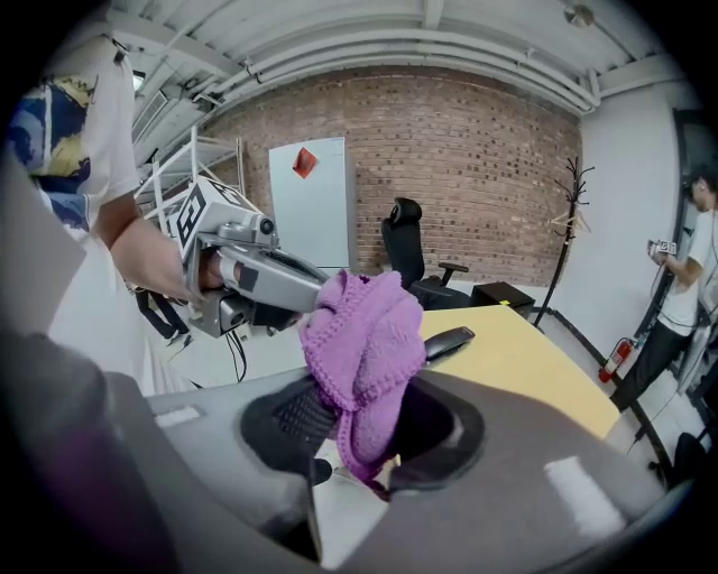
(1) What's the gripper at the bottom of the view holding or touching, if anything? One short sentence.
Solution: It's holding a purple cloth.
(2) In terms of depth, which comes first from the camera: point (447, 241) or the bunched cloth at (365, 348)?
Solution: the bunched cloth at (365, 348)
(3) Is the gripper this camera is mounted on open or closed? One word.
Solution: Closed
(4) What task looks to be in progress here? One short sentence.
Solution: Someone seems to be handling a purple cloth with two hand-held grippers, maybe to fold it or wipe with it.
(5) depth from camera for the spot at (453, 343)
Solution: approximately 36.6 centimetres
